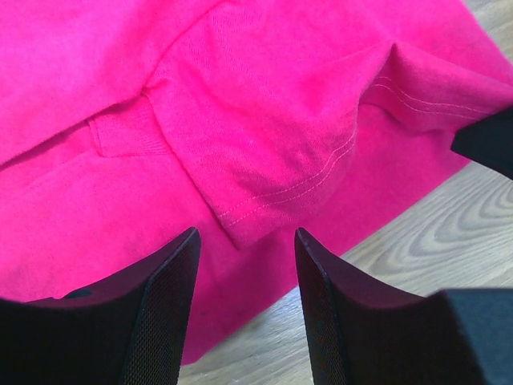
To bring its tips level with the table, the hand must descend 19mm.
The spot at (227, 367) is 0mm above the table.
